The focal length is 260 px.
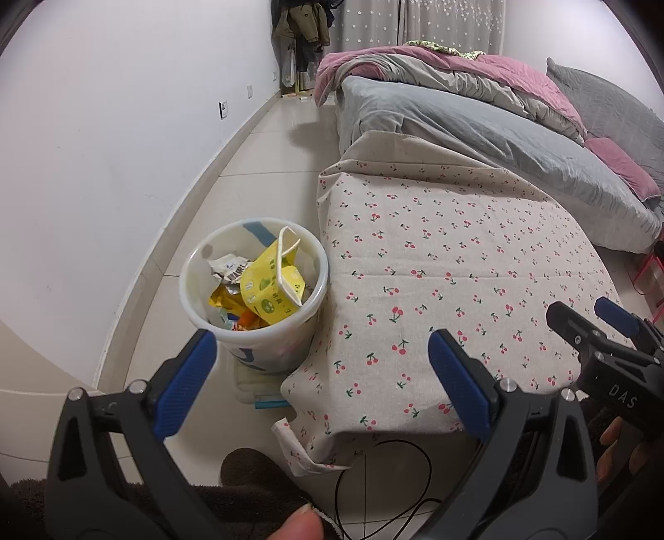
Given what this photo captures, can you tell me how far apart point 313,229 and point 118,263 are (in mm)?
585

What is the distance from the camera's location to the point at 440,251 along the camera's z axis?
306 mm

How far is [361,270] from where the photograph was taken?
0.284 m

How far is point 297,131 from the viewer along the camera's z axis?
144.3 centimetres

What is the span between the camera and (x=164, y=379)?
0.216ft

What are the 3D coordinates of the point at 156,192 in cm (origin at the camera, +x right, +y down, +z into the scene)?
(-50.3, -20.9, 63.9)

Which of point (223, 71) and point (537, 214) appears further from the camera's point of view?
point (223, 71)

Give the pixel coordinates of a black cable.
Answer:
(430, 471)

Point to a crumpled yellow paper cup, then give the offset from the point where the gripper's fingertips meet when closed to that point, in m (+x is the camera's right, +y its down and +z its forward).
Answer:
(272, 287), offset (-0.051, -0.008, 0.129)

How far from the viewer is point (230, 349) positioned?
30.4 cm

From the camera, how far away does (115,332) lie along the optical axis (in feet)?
1.473

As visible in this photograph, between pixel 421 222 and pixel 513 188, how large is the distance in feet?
0.958

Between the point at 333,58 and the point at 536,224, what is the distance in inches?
47.04

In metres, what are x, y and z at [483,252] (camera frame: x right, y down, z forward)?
(0.227, -0.012, 0.306)

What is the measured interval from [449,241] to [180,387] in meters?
0.342

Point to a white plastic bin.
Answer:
(216,332)

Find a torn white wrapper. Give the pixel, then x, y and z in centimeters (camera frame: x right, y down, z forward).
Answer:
(230, 268), at (-12.7, 1.0, 34.1)

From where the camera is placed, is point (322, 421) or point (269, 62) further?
point (269, 62)

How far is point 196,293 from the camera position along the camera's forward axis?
0.989 ft

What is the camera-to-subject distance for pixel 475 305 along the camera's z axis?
9.86 inches

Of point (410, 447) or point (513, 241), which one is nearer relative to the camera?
point (513, 241)
